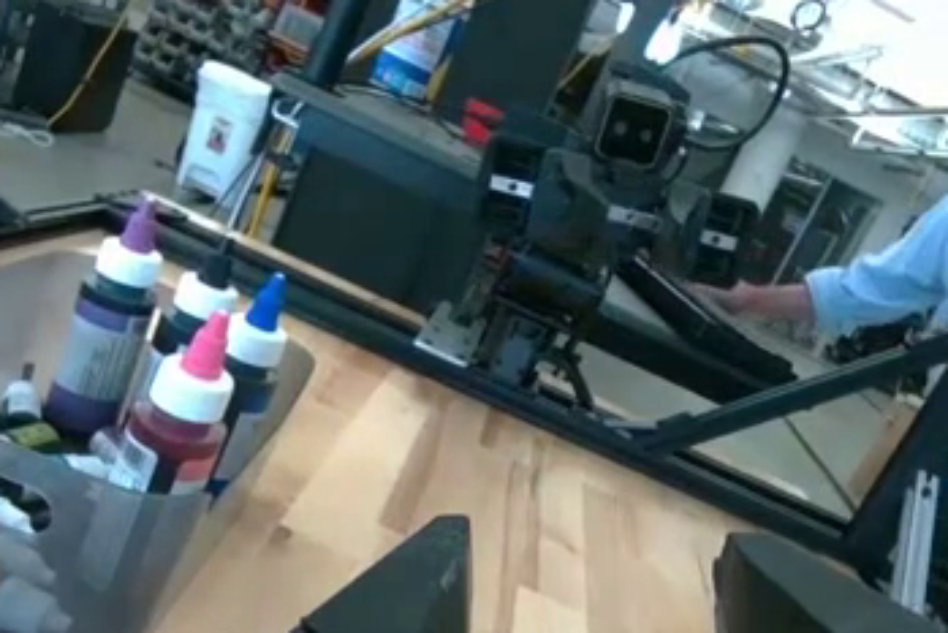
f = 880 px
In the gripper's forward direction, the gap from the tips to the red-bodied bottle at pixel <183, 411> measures 17.5 cm.
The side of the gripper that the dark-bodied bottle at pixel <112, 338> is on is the left.
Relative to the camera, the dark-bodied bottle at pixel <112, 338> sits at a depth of 33.4 cm.
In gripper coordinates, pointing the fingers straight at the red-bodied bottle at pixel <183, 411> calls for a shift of 12.2 cm left and 4.6 cm down.
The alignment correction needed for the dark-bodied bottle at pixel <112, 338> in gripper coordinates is 16.7 cm left and 3.4 cm down.
